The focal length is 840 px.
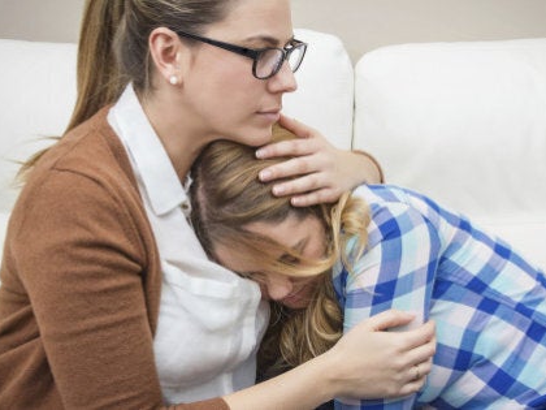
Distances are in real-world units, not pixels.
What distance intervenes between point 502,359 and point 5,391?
73 centimetres

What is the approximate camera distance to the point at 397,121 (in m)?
1.65

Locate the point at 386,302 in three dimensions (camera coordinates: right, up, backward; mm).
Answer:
(164, -141, -1202)

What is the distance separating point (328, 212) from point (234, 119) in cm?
20

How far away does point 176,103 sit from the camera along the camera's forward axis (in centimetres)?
119

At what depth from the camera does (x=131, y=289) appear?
109cm

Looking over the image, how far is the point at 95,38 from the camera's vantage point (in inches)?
49.6

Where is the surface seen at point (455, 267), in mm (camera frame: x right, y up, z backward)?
(277, -95, -1260)

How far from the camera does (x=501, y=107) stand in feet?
5.33

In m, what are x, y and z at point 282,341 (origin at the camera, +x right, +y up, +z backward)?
(0.02, -0.23, -1.42)

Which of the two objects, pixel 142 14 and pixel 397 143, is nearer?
pixel 142 14

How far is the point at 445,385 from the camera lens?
1.30m

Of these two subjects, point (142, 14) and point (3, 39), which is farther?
point (3, 39)

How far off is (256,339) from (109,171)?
15.1 inches

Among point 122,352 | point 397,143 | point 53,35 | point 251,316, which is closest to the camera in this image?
point 122,352

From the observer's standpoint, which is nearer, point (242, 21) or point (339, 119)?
point (242, 21)

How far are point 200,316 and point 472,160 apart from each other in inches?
27.9

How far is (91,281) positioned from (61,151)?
187 mm

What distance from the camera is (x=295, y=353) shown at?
1.41 meters

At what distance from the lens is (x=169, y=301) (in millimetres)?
1185

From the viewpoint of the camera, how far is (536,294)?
51.0 inches

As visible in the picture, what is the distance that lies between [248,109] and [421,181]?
60 cm

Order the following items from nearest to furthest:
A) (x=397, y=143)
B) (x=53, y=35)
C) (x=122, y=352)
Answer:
1. (x=122, y=352)
2. (x=397, y=143)
3. (x=53, y=35)
